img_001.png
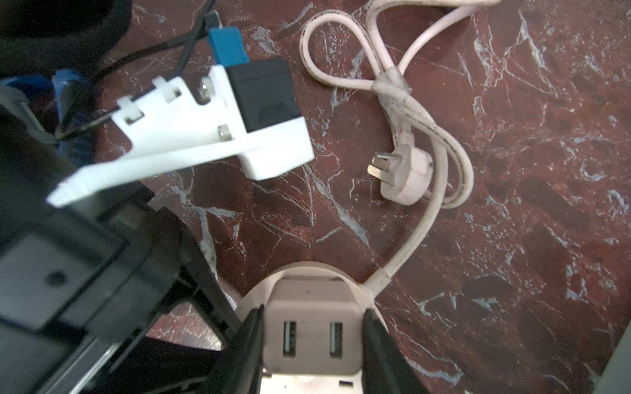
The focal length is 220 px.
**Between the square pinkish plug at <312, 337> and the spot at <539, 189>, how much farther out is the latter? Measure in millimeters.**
about 85 millimeters

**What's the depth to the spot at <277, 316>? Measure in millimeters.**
about 85 millimeters

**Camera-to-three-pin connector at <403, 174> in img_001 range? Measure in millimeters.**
about 148 millimeters

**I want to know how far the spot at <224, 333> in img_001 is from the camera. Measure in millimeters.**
about 101 millimeters

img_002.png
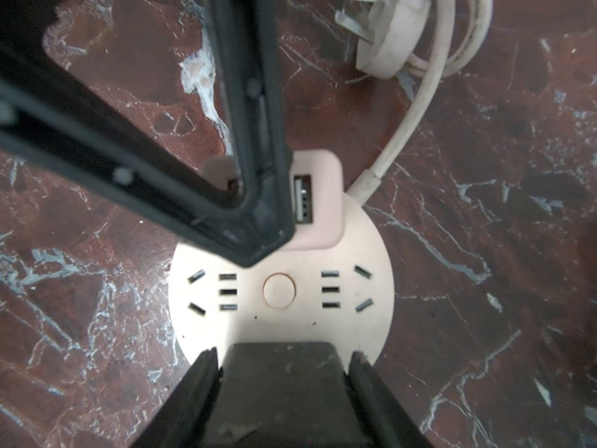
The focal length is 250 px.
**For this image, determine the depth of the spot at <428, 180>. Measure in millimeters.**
about 145 millimeters

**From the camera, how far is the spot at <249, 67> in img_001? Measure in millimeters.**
about 90 millimeters

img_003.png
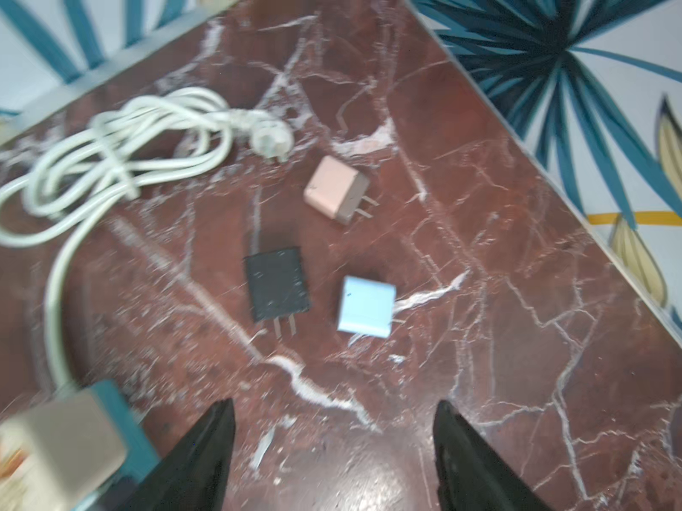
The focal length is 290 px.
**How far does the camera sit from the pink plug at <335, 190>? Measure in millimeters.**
about 247 millimeters

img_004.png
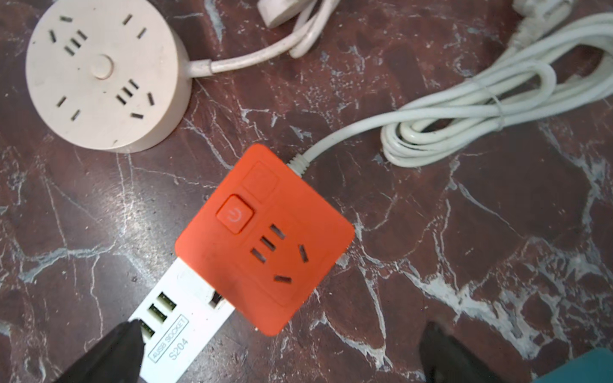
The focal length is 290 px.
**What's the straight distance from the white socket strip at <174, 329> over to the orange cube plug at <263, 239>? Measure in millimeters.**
about 110 millimeters

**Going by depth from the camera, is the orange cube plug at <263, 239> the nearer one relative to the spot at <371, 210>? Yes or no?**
yes

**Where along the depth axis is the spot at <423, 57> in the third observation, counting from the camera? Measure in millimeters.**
about 303 millimeters

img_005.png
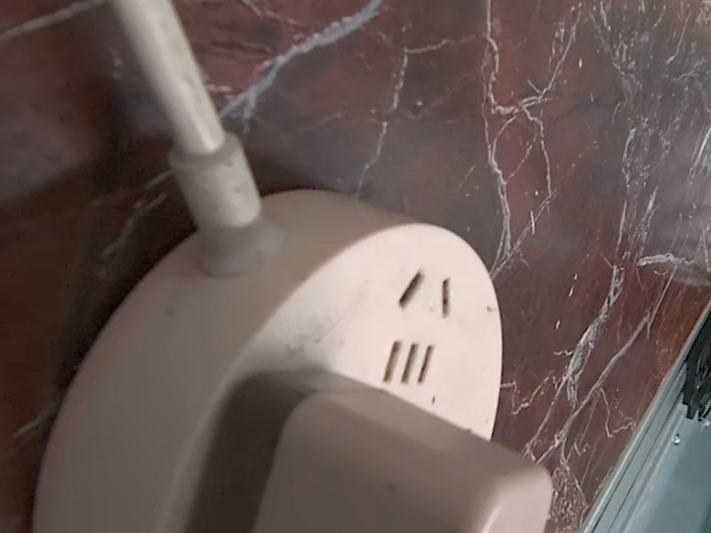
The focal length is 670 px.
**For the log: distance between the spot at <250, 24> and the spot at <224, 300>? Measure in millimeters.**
about 49 millimeters

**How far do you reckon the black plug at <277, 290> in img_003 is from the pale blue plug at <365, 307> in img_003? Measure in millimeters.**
about 72 millimeters

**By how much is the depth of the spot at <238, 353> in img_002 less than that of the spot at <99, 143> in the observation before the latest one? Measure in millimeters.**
75 millimeters

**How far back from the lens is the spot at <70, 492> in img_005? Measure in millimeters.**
about 114 millimeters

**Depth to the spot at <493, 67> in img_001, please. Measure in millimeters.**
about 189 millimeters

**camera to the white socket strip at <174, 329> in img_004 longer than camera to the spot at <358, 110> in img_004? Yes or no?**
no

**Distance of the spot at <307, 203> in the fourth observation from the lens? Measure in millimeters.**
about 128 millimeters

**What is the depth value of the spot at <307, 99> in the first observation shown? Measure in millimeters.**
about 187 millimeters

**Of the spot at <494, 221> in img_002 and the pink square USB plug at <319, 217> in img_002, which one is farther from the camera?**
the spot at <494, 221> in img_002

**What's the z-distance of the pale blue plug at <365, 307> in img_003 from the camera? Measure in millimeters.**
about 236 millimeters

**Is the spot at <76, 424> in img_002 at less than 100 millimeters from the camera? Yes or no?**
no

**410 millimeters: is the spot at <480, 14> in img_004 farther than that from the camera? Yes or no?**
no

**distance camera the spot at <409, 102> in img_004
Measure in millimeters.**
about 220 millimeters

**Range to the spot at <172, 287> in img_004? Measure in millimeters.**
about 185 millimeters

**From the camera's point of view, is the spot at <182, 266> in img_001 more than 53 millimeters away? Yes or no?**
yes

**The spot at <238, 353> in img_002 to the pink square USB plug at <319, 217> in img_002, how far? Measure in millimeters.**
about 64 millimeters

